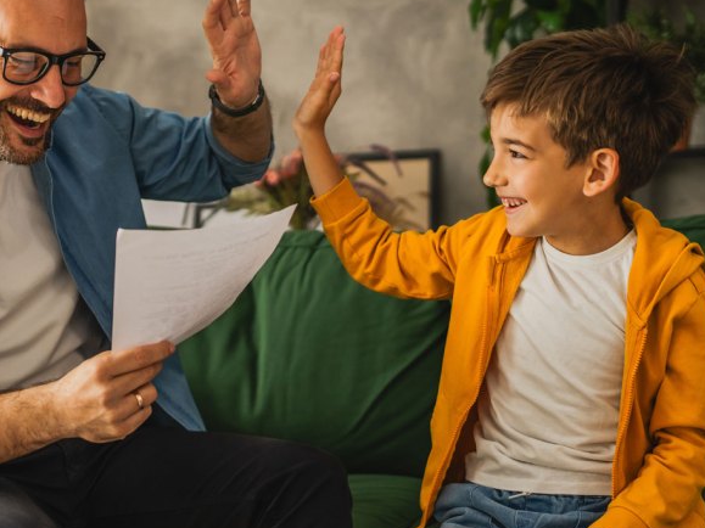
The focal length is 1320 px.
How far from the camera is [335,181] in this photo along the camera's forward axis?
1963 millimetres

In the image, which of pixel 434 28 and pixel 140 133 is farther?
pixel 434 28

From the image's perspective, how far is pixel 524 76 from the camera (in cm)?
179

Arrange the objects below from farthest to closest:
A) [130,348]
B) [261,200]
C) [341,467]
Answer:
[261,200]
[341,467]
[130,348]

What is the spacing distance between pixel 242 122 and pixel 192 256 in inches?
24.7

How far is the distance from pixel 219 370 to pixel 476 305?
0.61m

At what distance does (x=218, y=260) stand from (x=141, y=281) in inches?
3.4

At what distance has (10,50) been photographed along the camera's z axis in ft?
5.40

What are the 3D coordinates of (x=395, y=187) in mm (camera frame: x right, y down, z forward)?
(118, -212, 3717)

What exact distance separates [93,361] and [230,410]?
2.90 feet

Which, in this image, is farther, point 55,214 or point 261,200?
point 261,200

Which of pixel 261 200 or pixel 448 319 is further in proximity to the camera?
pixel 261 200

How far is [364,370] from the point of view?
7.30ft

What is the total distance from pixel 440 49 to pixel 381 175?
39cm

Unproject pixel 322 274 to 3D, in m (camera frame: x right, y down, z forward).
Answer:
(-0.05, 0.02, 2.30)

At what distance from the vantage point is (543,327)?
1.80 metres

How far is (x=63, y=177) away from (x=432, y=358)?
0.72 metres

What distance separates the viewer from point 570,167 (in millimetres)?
1760

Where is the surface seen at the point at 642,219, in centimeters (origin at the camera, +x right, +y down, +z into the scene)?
(39, -6, 182)

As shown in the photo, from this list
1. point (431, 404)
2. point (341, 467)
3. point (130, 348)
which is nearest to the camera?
point (130, 348)

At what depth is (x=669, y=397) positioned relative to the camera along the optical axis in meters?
1.72

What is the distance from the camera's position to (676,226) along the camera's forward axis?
89.4 inches

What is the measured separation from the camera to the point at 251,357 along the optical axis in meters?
2.30
